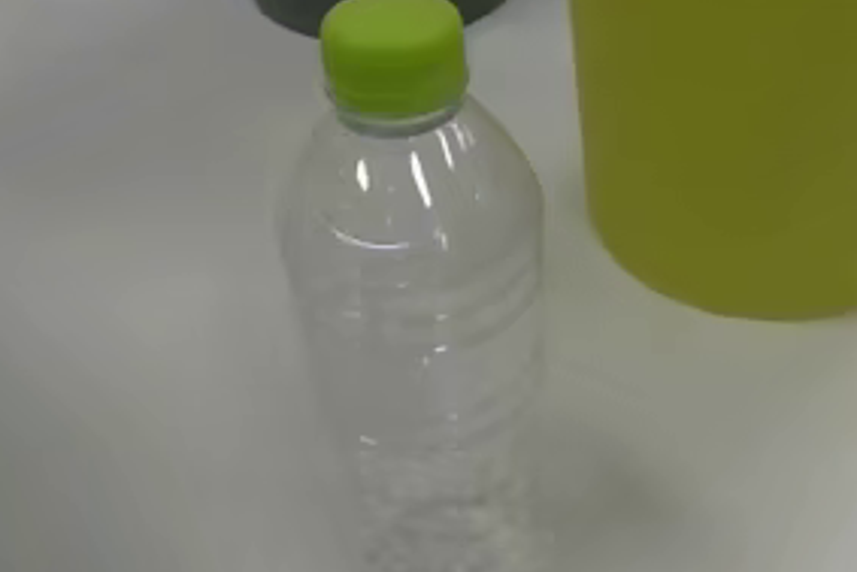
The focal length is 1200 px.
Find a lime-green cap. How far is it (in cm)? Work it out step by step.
Position in the image: (398, 49)
Edge pixels: (326, 61), (464, 48)
Apparent size = √((464 − 326)² + (61 − 48)²) = 139 px
Actual size ≈ 3.0 cm
Depth = focal length × actual size / apparent size = 1200 × 3.0 / 139 = 25.9 cm
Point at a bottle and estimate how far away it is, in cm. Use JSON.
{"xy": [413, 252], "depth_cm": 27.1}
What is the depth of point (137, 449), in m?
0.453
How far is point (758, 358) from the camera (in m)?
0.471
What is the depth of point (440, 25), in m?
0.250
